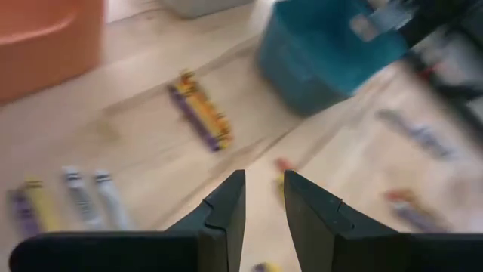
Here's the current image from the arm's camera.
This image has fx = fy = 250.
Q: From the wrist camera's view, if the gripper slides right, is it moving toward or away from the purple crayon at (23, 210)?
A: away from
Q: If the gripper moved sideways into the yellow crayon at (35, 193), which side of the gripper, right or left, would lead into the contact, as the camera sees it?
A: left
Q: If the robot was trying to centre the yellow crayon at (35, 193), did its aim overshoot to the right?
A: yes
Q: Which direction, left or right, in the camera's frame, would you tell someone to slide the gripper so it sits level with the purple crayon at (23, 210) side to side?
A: left
